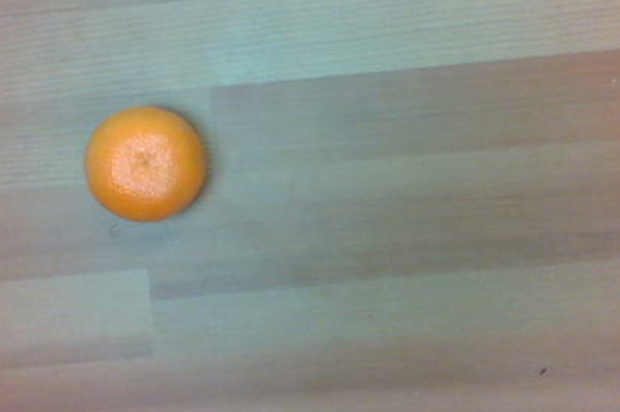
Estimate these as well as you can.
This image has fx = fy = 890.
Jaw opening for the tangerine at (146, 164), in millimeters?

Approximately 55 millimeters.

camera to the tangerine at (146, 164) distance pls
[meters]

Approximately 0.398 meters.

